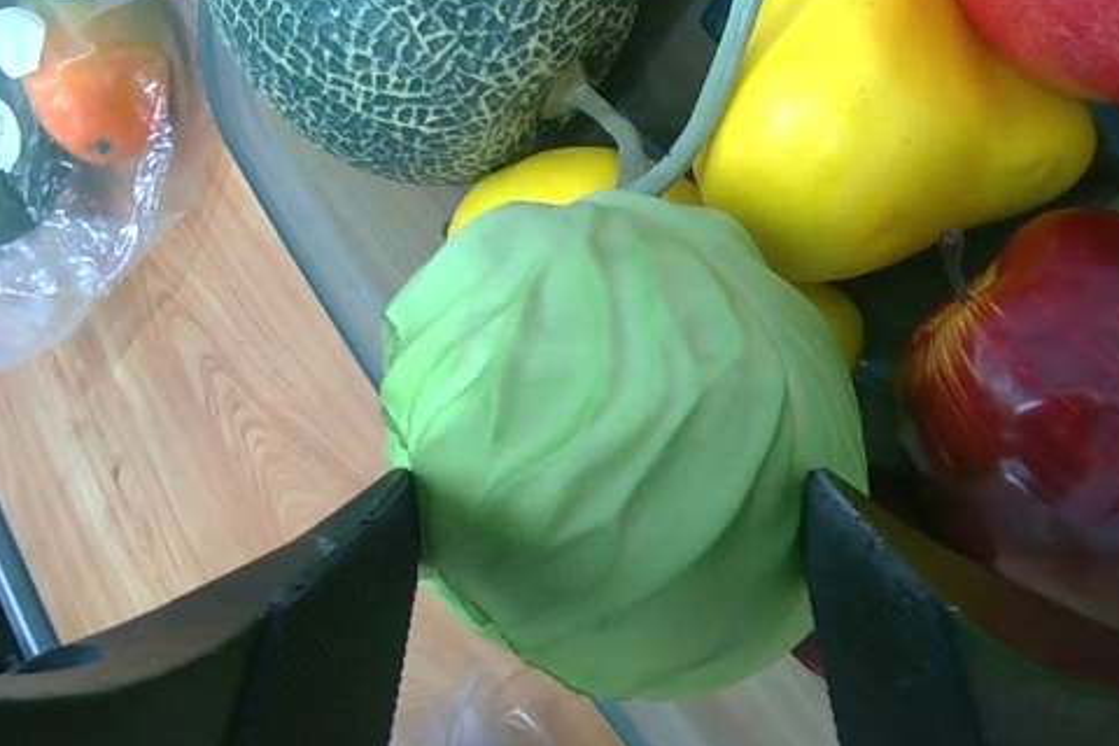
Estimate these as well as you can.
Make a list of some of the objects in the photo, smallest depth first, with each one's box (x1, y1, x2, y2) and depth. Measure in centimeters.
yellow lemon: [795, 282, 865, 368]; 21.5 cm
yellow lemon: [448, 147, 699, 238]; 24.3 cm

